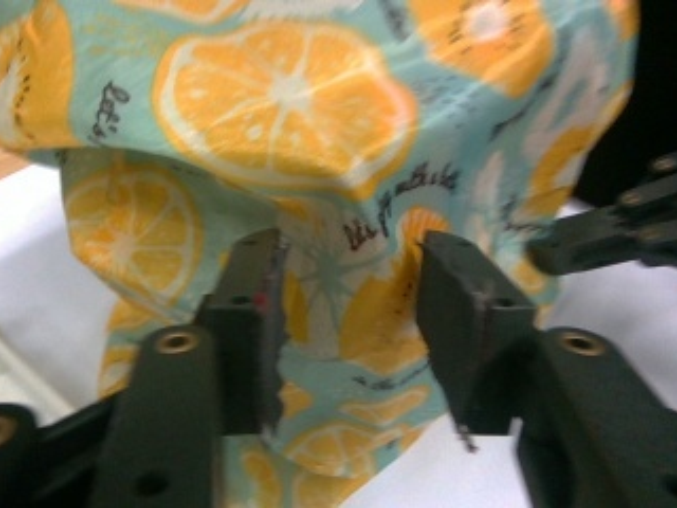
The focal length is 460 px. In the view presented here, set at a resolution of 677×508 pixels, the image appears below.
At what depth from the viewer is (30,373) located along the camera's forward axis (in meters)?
0.21

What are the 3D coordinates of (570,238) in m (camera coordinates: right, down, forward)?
(0.110, -0.008, 0.225)

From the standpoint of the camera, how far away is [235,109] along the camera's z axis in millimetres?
96

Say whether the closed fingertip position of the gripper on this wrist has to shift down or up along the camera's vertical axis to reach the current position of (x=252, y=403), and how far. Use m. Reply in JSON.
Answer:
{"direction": "down", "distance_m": 0.018}

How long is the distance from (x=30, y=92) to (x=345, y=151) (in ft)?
0.28

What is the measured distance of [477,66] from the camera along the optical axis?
11.3 cm

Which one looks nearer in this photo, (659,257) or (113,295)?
(659,257)

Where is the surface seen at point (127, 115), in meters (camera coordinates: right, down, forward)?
(-0.047, -0.031, 0.098)

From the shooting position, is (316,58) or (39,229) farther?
(39,229)

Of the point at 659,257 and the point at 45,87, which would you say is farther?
the point at 659,257

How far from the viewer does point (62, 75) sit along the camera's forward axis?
105 mm

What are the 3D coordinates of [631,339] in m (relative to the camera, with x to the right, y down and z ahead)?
(0.196, 0.058, 0.321)

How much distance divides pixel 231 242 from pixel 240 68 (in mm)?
50

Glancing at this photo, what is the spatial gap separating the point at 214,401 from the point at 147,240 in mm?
97

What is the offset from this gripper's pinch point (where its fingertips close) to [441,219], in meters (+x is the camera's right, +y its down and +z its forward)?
(0.024, -0.016, 0.009)

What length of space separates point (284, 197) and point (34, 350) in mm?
240

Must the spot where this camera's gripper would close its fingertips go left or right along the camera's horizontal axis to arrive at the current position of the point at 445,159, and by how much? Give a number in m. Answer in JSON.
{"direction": "right", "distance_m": 0.021}

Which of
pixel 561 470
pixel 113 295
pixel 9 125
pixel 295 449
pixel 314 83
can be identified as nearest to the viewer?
pixel 561 470

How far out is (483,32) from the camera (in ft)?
0.40

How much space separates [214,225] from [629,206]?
0.631 feet

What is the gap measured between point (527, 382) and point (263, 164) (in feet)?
0.20

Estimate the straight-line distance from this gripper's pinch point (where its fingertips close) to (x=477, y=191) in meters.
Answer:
0.05

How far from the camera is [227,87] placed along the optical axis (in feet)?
0.32

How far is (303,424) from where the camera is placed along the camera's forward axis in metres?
0.16

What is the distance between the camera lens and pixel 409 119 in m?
0.10

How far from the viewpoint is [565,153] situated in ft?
0.55

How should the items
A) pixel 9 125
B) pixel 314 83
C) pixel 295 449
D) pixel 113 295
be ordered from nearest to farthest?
pixel 314 83
pixel 9 125
pixel 295 449
pixel 113 295
